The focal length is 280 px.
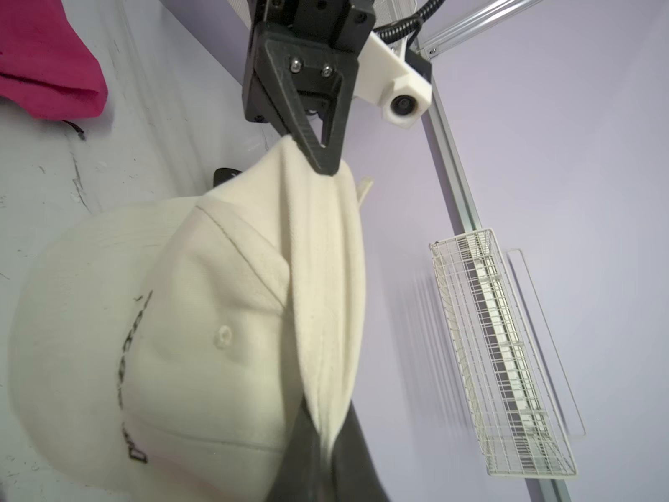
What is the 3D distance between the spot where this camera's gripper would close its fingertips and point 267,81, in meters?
0.16

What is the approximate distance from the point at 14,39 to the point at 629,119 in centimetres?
81.7

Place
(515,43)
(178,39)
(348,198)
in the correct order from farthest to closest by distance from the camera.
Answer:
1. (515,43)
2. (178,39)
3. (348,198)

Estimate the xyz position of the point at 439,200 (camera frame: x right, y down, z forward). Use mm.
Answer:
(216, -98, 593)

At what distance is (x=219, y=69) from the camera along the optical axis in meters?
0.59

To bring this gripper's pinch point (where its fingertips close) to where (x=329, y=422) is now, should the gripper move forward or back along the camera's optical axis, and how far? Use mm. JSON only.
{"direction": "back", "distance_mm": 19}

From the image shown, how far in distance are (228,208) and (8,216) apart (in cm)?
26.8

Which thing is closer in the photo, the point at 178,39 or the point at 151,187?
the point at 151,187

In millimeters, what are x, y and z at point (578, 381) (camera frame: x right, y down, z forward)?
(354, 178, 430)

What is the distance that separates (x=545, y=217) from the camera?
494mm

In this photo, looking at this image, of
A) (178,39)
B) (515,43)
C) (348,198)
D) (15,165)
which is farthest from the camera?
(515,43)

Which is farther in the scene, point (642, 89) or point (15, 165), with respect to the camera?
point (642, 89)

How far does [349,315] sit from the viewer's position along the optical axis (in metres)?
0.11

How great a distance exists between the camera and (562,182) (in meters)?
0.49

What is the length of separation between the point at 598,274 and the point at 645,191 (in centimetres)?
13.5

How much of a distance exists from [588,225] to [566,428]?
0.947 feet

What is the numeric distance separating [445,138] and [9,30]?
0.64 meters

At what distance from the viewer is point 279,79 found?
0.16 m

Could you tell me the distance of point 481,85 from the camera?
1.960 feet

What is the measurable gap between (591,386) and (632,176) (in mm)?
306

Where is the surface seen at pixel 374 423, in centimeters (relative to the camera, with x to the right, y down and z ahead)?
(7.5, 30.9, 55.4)

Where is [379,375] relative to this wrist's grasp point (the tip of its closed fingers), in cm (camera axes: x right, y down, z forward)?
(9.2, 18.0, 47.3)

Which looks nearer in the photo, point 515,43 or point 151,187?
point 151,187

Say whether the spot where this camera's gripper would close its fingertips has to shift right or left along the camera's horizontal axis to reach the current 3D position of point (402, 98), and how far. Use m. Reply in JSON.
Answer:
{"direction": "right", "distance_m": 0.059}

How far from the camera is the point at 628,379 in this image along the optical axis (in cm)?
40.9

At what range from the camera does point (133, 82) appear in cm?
39.0

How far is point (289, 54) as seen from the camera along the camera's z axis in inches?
6.51
